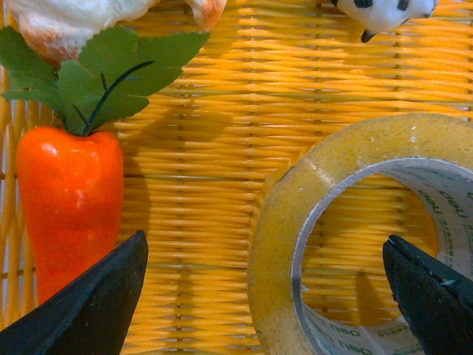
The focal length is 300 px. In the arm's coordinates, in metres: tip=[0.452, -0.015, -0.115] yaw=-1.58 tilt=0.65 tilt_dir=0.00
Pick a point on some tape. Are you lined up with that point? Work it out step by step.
Tape: pixel (284, 222)
Where the gripper would land, going straight down: (261, 243)
Gap right in the image: about 0.007 m
Gap up in the image: about 0.007 m
Image right, in the arm's axes = (cos(yaw), sin(yaw)) = (cos(-1.58), sin(-1.58)) = (-0.009, -1.000)
Image up, in the arm's axes = (-sin(yaw), cos(yaw)) = (1.000, -0.009)
Move = gap right * image right + gap up * image up = 0.007 * (-0.009, -1.000) + 0.007 * (1.000, -0.009) = (0.007, -0.007) m
New position = tip + move = (0.452, -0.015) + (0.007, -0.007) = (0.459, -0.022) m
Distance to move = sqrt(0.007^2 + (-0.007)^2) = 0.010 m
Lined up (within 0.02 m)? 0.010 < 0.02, so yes
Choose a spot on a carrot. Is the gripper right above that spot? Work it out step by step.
Carrot: pixel (71, 200)
Where the gripper would land, going straight down: (261, 243)
Gap right in the image: about -0.071 m
Gap up in the image: about 0.013 m
Image right, in the arm's axes = (cos(yaw), sin(yaw)) = (cos(-1.58), sin(-1.58)) = (-0.009, -1.000)
Image up, in the arm's axes = (-sin(yaw), cos(yaw)) = (1.000, -0.009)
Move = gap right * image right + gap up * image up = -0.071 * (-0.009, -1.000) + 0.013 * (1.000, -0.009) = (0.014, 0.071) m
New position = tip + move = (0.452, -0.015) + (0.014, 0.071) = (0.466, 0.056) m
Distance to move = sqrt(0.014^2 + 0.071^2) = 0.072 m
Lined up (within 0.02 m)? 0.072 >= 0.02, so no
